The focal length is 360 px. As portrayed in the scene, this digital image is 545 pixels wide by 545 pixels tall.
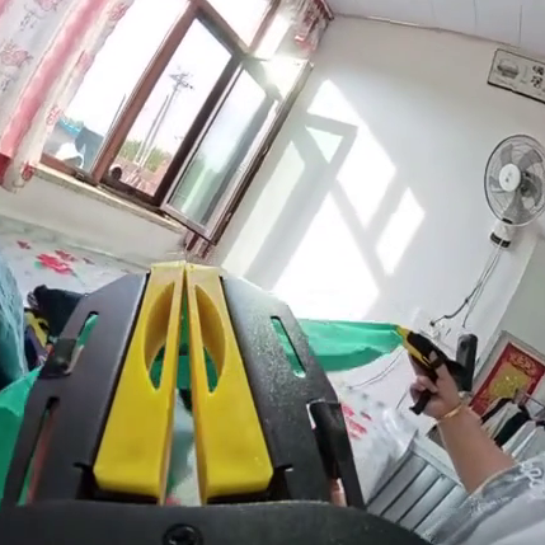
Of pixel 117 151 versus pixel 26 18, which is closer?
pixel 26 18

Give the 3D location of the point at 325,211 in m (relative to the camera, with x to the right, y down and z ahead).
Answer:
(0.395, -0.438, 2.594)

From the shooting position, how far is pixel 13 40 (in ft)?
3.952

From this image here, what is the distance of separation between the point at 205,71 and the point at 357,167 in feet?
4.564

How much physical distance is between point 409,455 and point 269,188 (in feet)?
7.076

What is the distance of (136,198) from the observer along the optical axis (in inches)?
100.50

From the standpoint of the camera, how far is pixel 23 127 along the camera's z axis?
57.14 inches

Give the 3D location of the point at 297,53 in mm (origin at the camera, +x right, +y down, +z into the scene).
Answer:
(289, -1827, 2726)

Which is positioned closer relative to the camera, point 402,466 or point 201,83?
point 402,466

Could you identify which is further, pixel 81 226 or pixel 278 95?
pixel 278 95

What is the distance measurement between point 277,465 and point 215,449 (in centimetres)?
1.3

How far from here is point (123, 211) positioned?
227.1 cm

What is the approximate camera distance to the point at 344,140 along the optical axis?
102.56 inches

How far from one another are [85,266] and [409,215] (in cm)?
208.5

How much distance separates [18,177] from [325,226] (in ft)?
6.626

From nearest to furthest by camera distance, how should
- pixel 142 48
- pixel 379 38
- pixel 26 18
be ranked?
pixel 26 18, pixel 142 48, pixel 379 38

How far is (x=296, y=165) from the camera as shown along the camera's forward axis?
2.746 m

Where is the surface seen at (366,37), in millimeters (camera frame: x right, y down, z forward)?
(878, -1927, 2619)

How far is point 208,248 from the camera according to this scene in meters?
2.886

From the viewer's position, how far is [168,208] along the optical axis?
2689 mm

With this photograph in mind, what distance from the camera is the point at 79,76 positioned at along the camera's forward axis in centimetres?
158.7

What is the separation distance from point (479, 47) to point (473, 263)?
5.305 feet

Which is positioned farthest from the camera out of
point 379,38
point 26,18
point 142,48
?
point 379,38
